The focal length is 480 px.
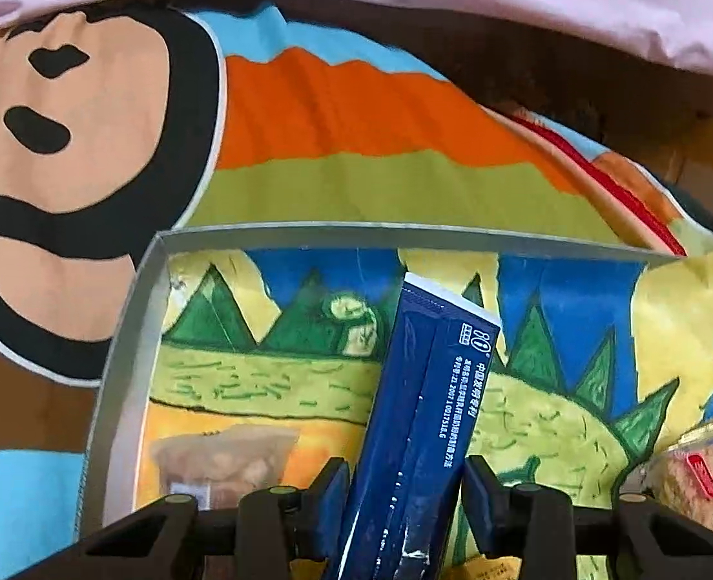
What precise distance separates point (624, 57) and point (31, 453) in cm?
65.2

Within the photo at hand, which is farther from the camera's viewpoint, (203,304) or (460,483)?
(203,304)

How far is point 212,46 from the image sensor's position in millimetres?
286

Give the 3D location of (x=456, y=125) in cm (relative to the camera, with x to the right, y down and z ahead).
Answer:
(6.2, -10.8, 29.5)

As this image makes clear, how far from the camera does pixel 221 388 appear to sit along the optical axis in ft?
0.654

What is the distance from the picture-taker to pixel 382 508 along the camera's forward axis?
5.16 inches

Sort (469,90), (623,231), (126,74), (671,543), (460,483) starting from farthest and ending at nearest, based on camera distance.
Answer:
1. (469,90)
2. (623,231)
3. (126,74)
4. (460,483)
5. (671,543)

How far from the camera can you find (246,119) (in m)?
0.265

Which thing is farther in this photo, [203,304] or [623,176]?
[623,176]

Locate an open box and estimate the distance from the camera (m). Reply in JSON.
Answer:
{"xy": [131, 317], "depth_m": 0.191}

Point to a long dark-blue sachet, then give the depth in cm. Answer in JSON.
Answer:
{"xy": [415, 422], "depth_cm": 14.7}

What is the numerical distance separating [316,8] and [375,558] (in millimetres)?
369

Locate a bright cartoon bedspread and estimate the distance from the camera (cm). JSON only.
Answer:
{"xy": [338, 117], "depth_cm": 27.2}

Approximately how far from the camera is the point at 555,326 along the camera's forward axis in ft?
0.790

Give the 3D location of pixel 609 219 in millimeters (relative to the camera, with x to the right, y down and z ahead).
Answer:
(179, -55, 307)

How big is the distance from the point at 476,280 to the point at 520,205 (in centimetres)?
6.0

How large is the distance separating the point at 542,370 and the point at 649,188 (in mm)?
232

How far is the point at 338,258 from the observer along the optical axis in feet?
0.788

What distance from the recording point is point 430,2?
1.062 ft

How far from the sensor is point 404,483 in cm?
13.5
